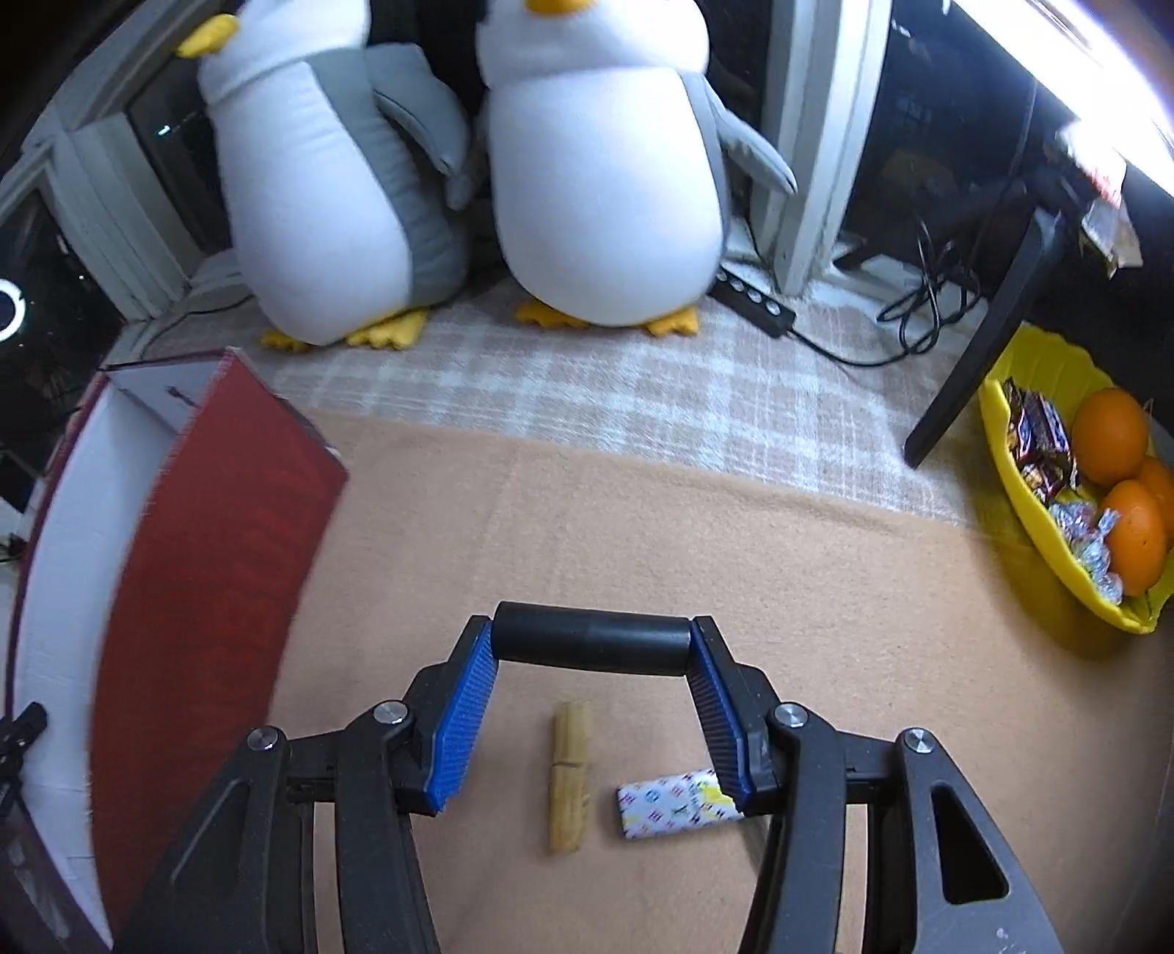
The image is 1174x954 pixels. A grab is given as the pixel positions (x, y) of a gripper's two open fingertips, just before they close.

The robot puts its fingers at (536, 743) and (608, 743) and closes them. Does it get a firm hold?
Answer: Yes

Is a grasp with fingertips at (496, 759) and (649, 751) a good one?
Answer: Yes

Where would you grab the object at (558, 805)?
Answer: [[565, 864], [571, 681]]

